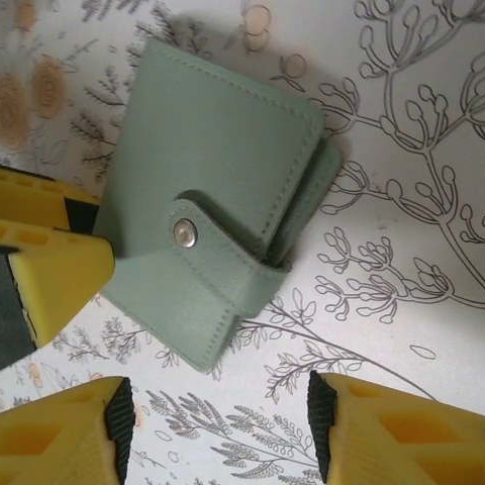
Query: Quick check: is the snap button more than 4 cm off the gripper's aim line?
Result: no
Query: If the fingertips moved straight toward the pale green leather card holder @ x=223, y=169 and could travel 10 cm, would they reach it?
Result: yes
Query: If the gripper were moved 10 cm forward, would its fingertips stop short of the snap button?
Result: no
